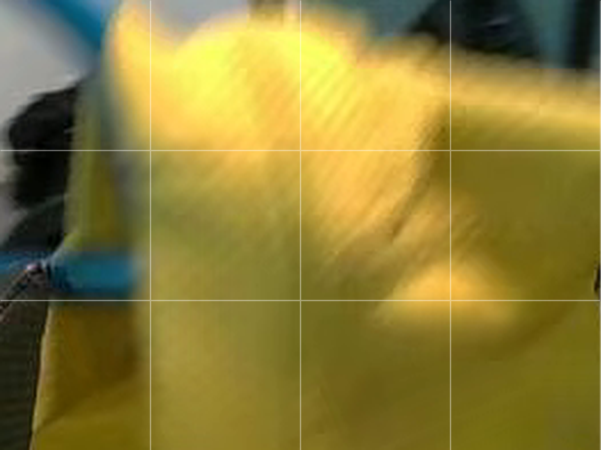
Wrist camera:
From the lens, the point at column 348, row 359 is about 4.3 in away.
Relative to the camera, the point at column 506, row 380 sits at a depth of 4.6 in.
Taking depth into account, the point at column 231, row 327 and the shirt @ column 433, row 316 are 1.0 in apart.
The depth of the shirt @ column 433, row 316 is 4.4 in.
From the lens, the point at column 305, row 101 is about 3.9 in away.
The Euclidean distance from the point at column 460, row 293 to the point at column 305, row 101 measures 1.2 in.
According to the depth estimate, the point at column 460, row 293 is 4.4 in from the camera.
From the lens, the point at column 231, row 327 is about 4.0 in away.
